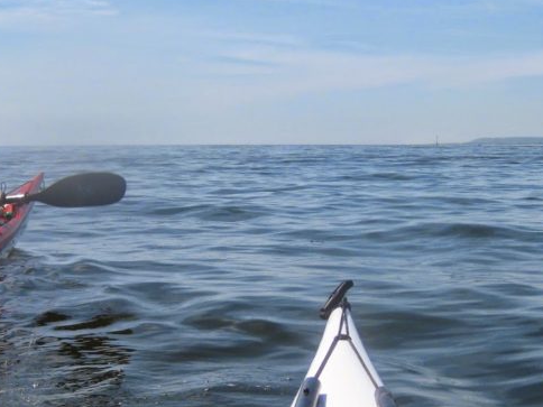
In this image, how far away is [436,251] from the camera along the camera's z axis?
10945mm

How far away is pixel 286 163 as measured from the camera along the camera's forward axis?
41.7 m

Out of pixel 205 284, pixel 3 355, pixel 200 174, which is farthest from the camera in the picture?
pixel 200 174

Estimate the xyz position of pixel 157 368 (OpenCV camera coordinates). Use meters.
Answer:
(-0.78, 1.13, 5.89)

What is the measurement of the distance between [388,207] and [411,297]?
878cm

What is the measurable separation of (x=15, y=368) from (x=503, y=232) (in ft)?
27.5

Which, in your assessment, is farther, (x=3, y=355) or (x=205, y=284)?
(x=205, y=284)

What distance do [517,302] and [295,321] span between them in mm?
2117

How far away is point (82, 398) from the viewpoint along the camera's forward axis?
17.2 ft

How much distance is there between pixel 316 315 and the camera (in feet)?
24.0

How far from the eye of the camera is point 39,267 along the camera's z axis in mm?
9800

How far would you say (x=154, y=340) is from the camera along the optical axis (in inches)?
261

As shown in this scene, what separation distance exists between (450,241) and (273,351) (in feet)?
19.8

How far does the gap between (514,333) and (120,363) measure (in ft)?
9.81

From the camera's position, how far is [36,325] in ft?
23.0

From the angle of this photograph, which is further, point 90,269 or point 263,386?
point 90,269

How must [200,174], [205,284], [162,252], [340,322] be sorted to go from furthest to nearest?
[200,174] > [162,252] > [205,284] > [340,322]

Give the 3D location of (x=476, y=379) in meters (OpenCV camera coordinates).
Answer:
(1.34, 1.15, 5.56)

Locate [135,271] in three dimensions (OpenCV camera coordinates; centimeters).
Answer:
(-151, 77, 969)

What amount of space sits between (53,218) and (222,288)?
27.5ft

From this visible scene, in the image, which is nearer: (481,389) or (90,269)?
(481,389)

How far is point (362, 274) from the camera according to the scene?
9350 millimetres

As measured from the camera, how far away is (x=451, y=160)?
1697 inches
